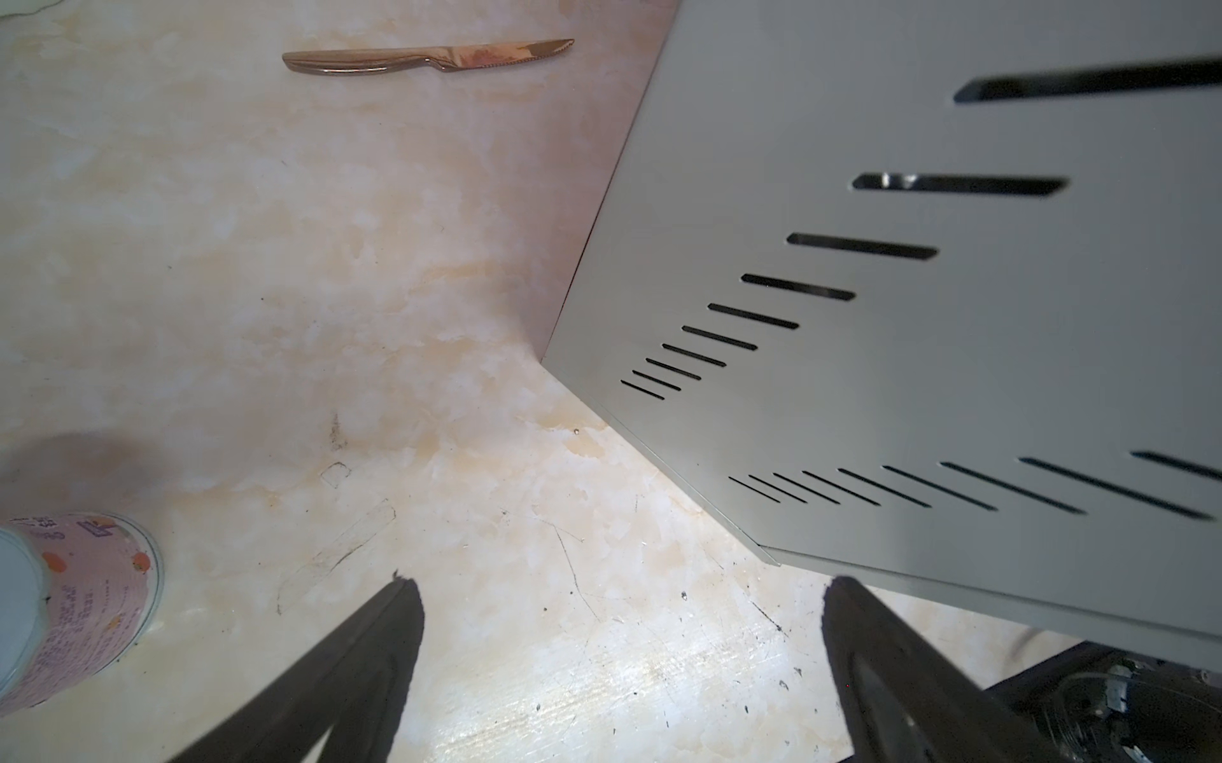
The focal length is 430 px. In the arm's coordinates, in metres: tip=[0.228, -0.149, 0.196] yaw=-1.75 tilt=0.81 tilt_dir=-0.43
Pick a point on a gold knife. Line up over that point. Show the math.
Gold knife: at (464, 56)
Spot straight below the gripper: (537, 545)
Gap right in the picture ≈ -0.075 m
Gap up in the picture ≈ 0.337 m
Picture right, in the arm's axes = (cos(yaw), sin(yaw)) = (cos(-1.75), sin(-1.75)) = (-0.178, -0.984)
Picture up, in the arm's axes = (-sin(yaw), cos(yaw)) = (0.984, -0.178)
Move = gap right × picture right + gap up × picture up = -0.075 × (-0.178, -0.984) + 0.337 × (0.984, -0.178) = (0.345, 0.014) m
New position = tip + move = (0.228, -0.149) + (0.345, 0.014) = (0.573, -0.135) m
Distance to move = √(0.345² + 0.014²) = 0.345 m
Lined up already (within 0.02 m)? 0.345 ≥ 0.02, so no
